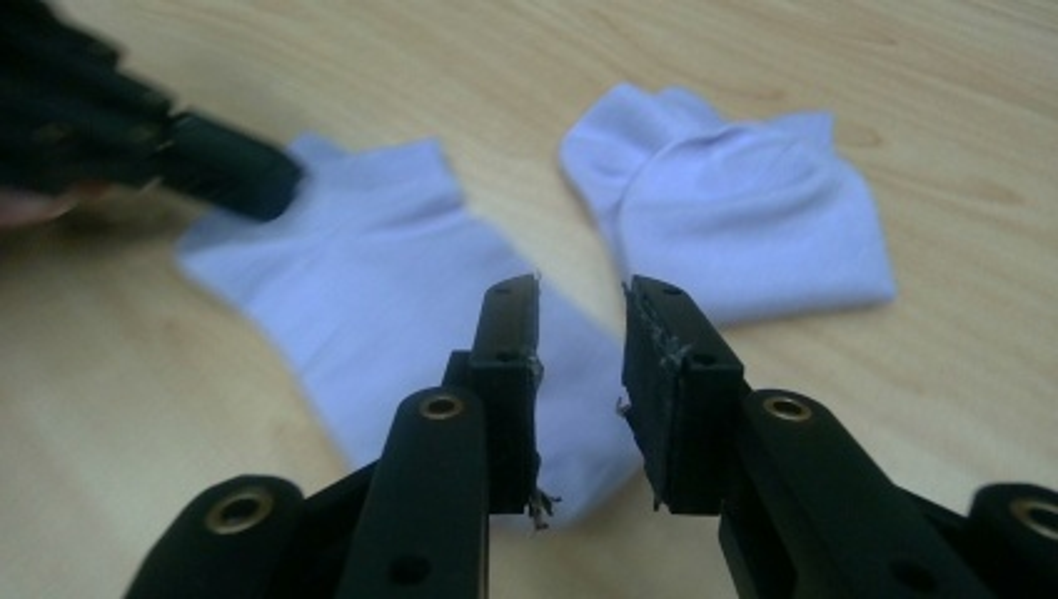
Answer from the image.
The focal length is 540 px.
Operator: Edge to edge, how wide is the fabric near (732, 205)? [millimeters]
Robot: It's about 87 mm across.
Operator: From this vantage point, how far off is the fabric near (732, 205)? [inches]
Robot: 6.8 in.
